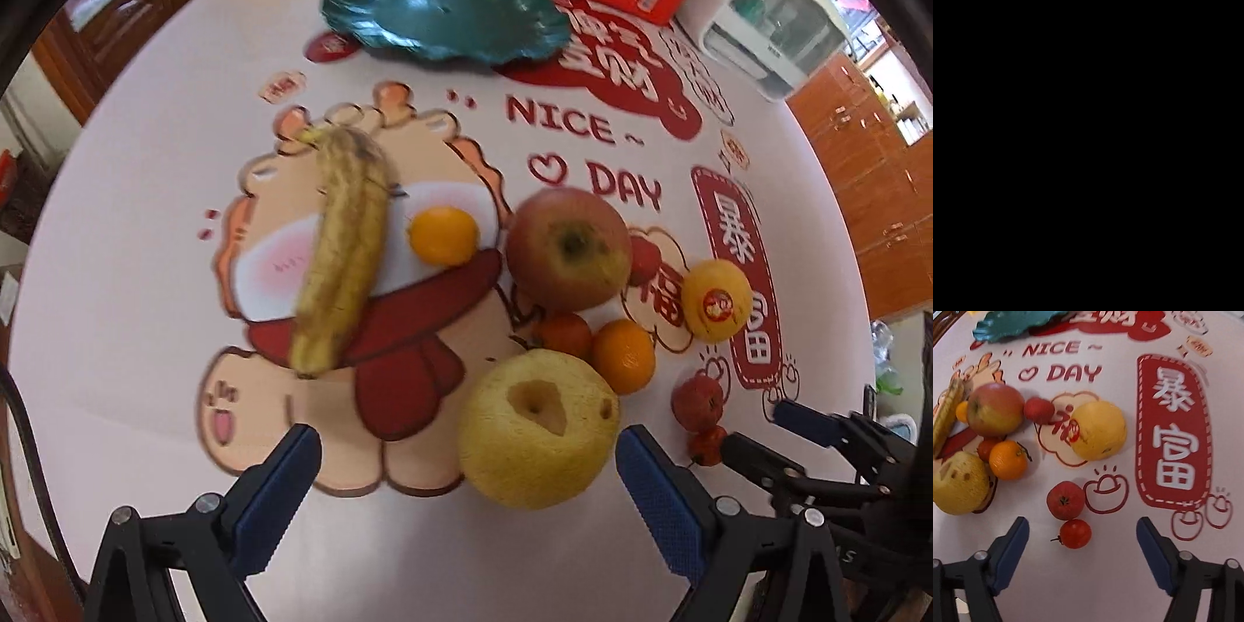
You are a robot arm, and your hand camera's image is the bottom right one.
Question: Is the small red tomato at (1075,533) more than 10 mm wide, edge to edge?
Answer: yep

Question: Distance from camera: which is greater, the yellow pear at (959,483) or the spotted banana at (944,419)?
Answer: the spotted banana

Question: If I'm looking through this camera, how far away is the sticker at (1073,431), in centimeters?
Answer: 14.5 cm

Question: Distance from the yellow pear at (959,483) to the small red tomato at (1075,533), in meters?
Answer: 0.117 m

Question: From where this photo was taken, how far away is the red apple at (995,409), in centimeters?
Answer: 15.2 cm

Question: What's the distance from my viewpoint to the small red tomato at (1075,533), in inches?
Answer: 5.8 in

